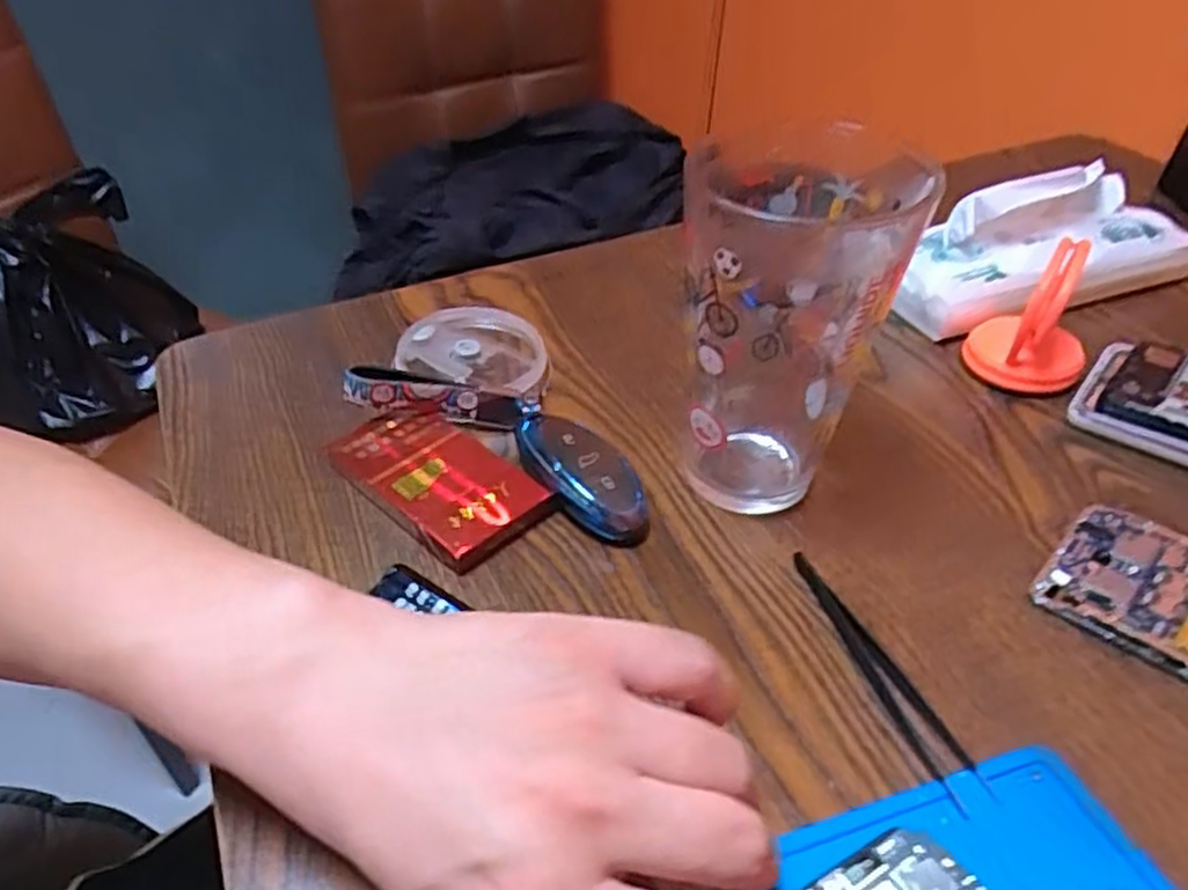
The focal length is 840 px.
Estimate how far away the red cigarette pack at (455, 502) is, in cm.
39.1
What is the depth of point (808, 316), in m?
0.307
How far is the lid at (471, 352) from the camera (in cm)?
45.7
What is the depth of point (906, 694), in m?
0.312
